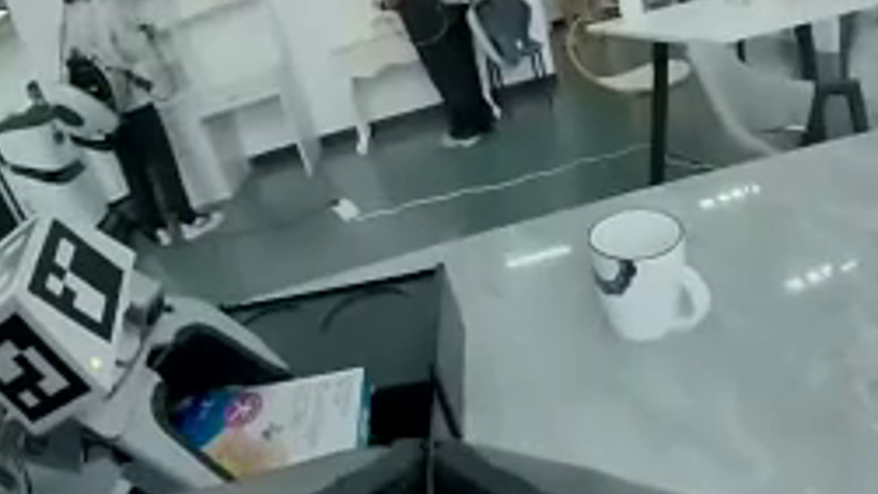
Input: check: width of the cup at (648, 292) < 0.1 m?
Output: yes
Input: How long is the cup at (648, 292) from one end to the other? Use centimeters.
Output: roughly 10.8 cm
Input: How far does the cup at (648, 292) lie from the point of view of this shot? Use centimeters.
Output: roughly 39.7 cm
